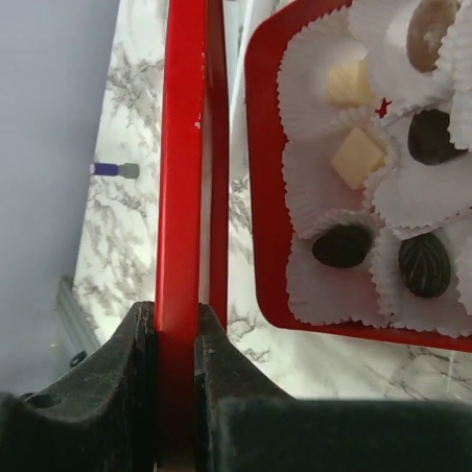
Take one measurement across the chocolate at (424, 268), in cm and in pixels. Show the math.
True size: about 3.2 cm
Edges: (416, 236), (432, 297)
Size in pixels = sqrt((432 - 416)^2 + (297 - 236)^2) = 63 px
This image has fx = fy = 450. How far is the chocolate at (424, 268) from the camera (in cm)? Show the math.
Distance = focal length * true size / size in pixels = 450 * 3.2 / 63 = 22.9 cm
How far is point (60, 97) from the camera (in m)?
0.639
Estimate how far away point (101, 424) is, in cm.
4.2
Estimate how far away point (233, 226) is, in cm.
38.9
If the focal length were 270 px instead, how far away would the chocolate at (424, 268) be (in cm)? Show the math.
Distance = focal length * true size / size in pixels = 270 * 3.2 / 63 = 13.7 cm
